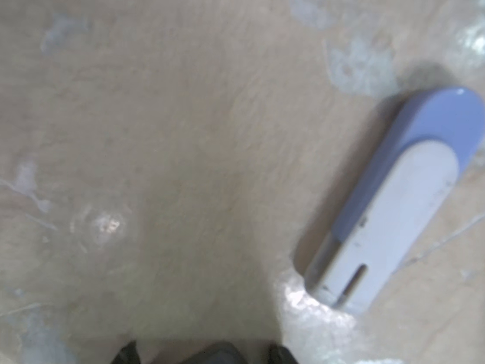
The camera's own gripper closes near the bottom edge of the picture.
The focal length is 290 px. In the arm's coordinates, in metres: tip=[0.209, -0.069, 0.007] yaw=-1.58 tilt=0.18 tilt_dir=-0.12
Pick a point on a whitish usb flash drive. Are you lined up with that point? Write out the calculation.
Whitish usb flash drive: pixel (420, 159)
Going straight down, the gripper lands at: (211, 363)
Gap right in the picture ≈ 0.048 m
Gap up in the picture ≈ 0.064 m
Picture right, in the arm's axes = (cos(yaw), sin(yaw)) = (cos(-1.58), sin(-1.58)) = (-0.009, -1.000)
Picture up, in the arm's axes = (-sin(yaw), cos(yaw)) = (1.000, -0.009)
Move = gap right × picture right + gap up × picture up = 0.048 × (-0.009, -1.000) + 0.064 × (1.000, -0.009) = (0.064, -0.049) m
Goal = tip + move = (0.209, -0.069) + (0.064, -0.049) = (0.273, -0.118) m
Length of the move = √(0.064² + (-0.049)²) = 0.081 m
Lined up (within 0.02 m)? 0.081 ≥ 0.02, so no
